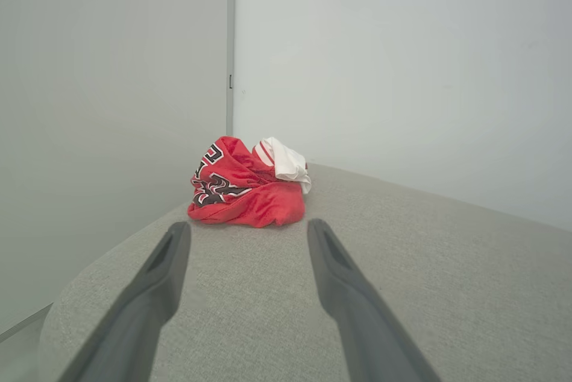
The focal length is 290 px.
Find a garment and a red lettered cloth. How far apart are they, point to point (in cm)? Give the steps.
Garment: pixel (276, 154), depth ≈ 39.6 cm
Red lettered cloth: pixel (243, 197), depth ≈ 36.3 cm
Gap across the image ≈ 7.2 cm
Depth gap = 39.6 - 36.3 = 3.3 cm
Total distance = √(gap across the image² + depth gap²) = √(7.2² + 3.3²) = 7.9 cm
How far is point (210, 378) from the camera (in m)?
0.220
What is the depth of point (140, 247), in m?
0.343
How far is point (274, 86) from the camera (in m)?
0.794
